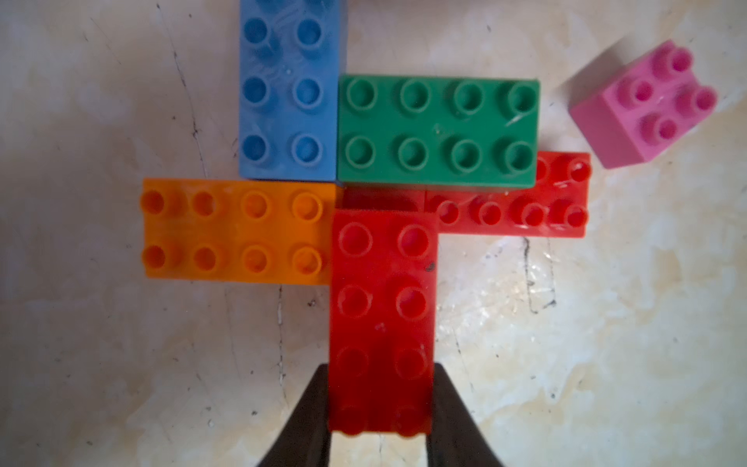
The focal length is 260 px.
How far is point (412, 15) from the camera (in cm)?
11.6
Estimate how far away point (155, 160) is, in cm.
12.2
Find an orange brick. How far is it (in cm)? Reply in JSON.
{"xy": [224, 230], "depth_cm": 8.2}
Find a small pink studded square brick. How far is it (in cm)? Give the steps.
Position in the image: (639, 114)
Opposite edges: (621, 73), (672, 143)
Size in the image = √((672 - 621)² + (143 - 73)²) = 87 px
True size ≈ 3.1 cm
Distance from the camera = focal length × true size / size in the image = 260 × 3.1 / 87 = 9.3 cm
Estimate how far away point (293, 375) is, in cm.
12.8
